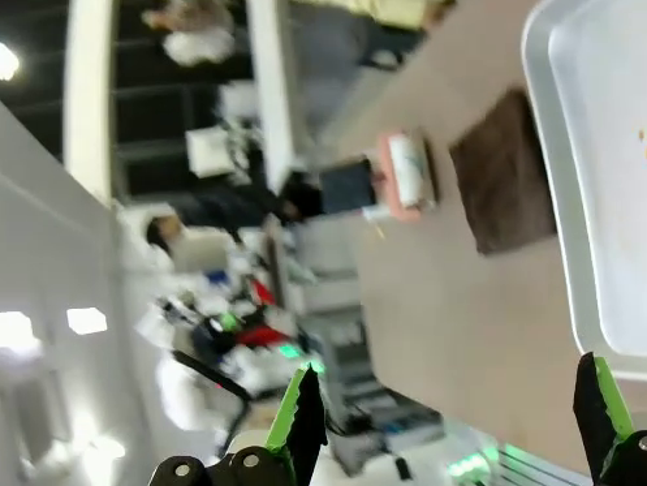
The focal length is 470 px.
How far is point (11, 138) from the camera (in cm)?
270.8
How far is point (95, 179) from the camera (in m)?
5.217
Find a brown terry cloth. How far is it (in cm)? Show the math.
Location: (497, 159)
Endpoints: (487, 115), (517, 247)
Apparent size = √((517 - 487)² + (247 - 115)²) = 135 px
Real size ≈ 16.1 cm
Distance from the camera = focal length · real size / apparent size = 470 · 16.1 / 135 = 56.1 cm
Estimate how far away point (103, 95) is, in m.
5.169
